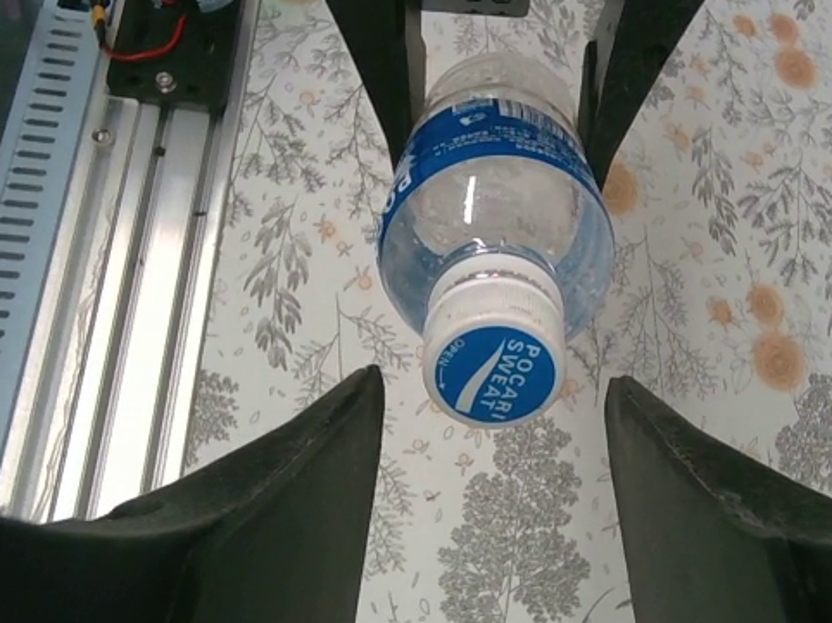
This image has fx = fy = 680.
Operator: Robot self-check: advance 40 cm in gripper direction; still short of the aluminium rail at pixel (104,237)?
Robot: Nope.
Operator: Gripper needs to go left or right to reach the aluminium rail at pixel (104,237)?
Robot: Left.
